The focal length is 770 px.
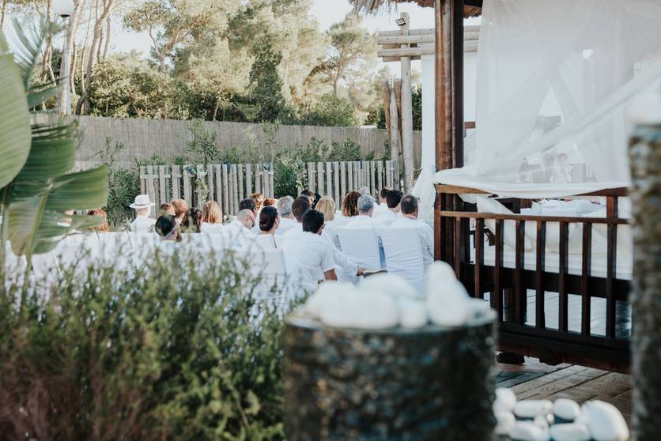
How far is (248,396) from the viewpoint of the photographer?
8.33 feet

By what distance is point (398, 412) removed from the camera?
1.86 meters

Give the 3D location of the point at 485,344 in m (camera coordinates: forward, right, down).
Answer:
(2.01, 0.41, 0.33)

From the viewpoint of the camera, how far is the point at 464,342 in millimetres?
1925

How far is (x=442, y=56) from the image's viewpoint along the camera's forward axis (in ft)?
17.5

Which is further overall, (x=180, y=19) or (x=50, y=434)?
(x=180, y=19)

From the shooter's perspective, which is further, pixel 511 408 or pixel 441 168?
pixel 441 168

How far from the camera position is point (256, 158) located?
1582cm

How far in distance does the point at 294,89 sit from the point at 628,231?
83.0ft

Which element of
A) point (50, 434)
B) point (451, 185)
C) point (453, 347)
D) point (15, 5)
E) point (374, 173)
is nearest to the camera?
point (453, 347)

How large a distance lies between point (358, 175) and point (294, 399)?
13409 mm

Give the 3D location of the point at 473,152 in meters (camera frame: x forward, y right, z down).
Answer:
(6.80, 1.26, -0.61)

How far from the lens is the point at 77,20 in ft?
65.4

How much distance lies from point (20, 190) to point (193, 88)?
18940 millimetres

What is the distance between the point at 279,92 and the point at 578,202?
17748 millimetres

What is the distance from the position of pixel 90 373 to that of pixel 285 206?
6.01 metres

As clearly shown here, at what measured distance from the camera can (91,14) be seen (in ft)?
71.4

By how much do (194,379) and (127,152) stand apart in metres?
12.9

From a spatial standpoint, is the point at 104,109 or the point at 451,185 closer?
the point at 451,185

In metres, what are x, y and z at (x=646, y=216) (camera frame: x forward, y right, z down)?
(1.82, 0.75, -0.01)

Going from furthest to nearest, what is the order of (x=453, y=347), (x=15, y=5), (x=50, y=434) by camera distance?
(x=15, y=5), (x=50, y=434), (x=453, y=347)

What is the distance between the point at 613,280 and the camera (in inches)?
174

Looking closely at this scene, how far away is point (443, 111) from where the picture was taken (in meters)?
5.39
